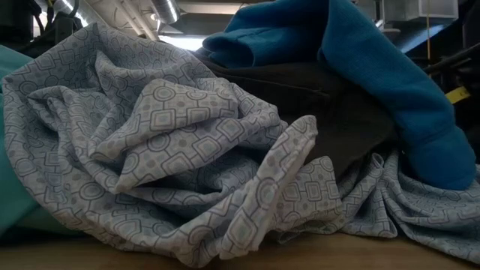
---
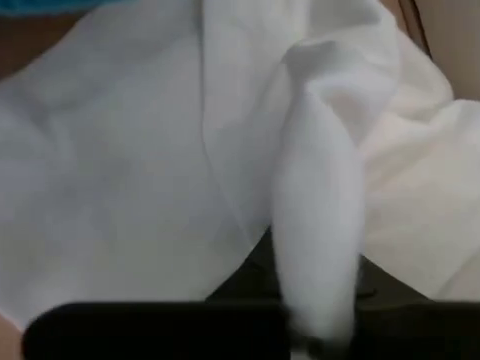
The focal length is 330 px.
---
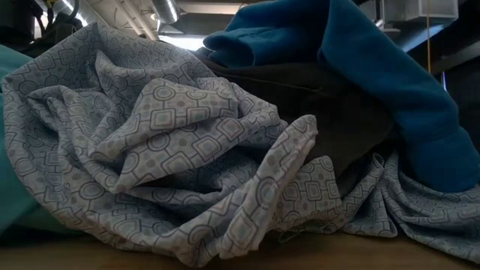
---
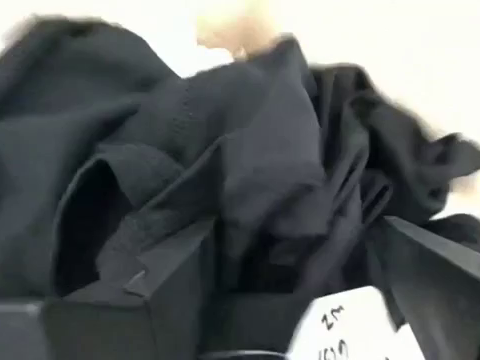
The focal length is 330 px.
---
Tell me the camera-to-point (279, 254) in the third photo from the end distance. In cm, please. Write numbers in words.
Eight centimetres

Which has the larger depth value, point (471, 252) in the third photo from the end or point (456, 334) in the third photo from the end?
Point (471, 252) in the third photo from the end

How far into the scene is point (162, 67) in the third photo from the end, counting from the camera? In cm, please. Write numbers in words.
Twelve centimetres

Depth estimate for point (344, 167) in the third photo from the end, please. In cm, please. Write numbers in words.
Eight centimetres

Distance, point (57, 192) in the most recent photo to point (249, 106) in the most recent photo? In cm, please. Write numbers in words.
Six centimetres

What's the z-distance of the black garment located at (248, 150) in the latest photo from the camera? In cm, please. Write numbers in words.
Nine centimetres

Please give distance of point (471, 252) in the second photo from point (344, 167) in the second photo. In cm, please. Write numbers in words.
Six centimetres

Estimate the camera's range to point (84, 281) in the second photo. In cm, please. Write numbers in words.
Ten centimetres

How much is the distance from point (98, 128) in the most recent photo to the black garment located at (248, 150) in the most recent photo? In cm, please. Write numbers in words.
Five centimetres

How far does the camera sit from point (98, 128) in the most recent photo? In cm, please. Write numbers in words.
Ten centimetres

